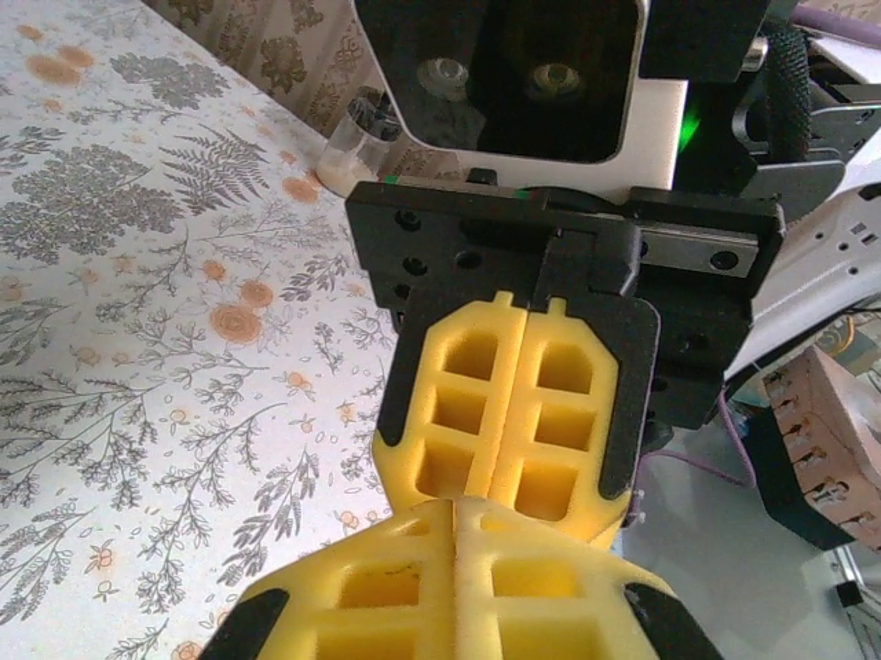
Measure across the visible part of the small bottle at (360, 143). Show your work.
Real size ≈ 6.2 cm
Edges: (334, 129), (386, 156)
Size in pixels = √((386 − 334)² + (156 − 129)²) = 59 px
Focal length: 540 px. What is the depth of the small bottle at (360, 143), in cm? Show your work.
Depth = focal length × real size / size in pixels = 540 × 6.2 / 59 = 56.7 cm
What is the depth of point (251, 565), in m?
0.32
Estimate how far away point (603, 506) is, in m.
0.10
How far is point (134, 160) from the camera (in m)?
0.47
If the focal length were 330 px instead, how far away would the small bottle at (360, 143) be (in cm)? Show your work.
Depth = focal length × real size / size in pixels = 330 × 6.2 / 59 = 34.7 cm
